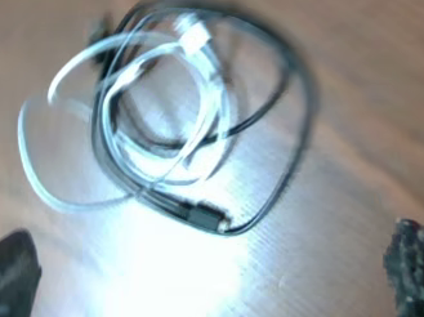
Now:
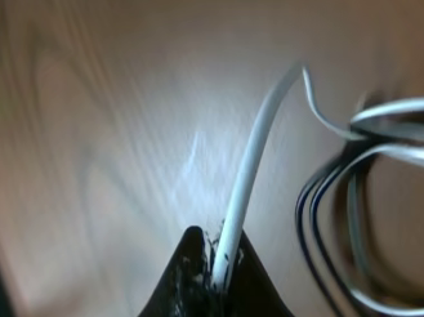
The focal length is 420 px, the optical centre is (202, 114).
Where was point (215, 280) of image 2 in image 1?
on the gripper
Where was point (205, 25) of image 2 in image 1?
out of view
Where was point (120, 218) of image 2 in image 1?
out of view
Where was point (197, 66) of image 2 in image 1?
out of view
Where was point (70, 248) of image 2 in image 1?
out of view
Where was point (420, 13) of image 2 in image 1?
out of view
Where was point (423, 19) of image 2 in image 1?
out of view
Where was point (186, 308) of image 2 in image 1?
on the gripper
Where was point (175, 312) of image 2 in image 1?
on the gripper
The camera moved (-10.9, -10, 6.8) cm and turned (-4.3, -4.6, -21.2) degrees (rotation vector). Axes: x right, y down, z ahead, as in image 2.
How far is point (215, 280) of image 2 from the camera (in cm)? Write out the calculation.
Same point in image 1: it moves with the camera, so can't triangulate
Estimated depth ≈ 7.3 cm
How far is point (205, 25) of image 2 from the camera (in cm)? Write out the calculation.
Same point in image 1: out of view, so can't triangulate
Estimated depth ≈ 28.3 cm
